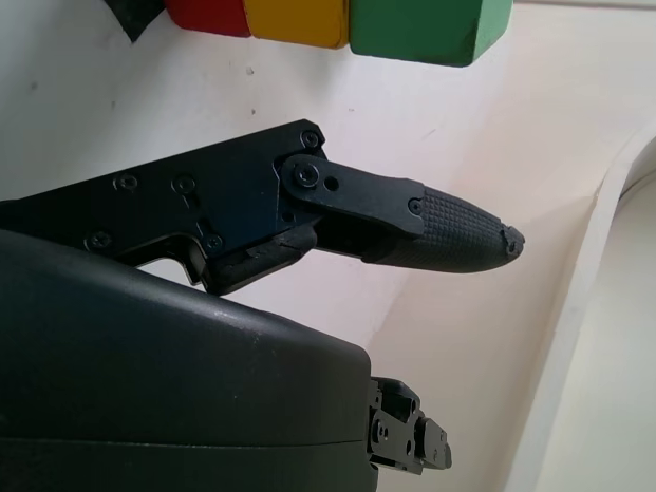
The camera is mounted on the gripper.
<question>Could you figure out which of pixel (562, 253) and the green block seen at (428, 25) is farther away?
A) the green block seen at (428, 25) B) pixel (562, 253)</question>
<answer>B</answer>
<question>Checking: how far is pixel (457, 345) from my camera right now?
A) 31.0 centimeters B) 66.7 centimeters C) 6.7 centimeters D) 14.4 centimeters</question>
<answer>B</answer>
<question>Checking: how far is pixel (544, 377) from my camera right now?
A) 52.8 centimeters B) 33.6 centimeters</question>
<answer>A</answer>
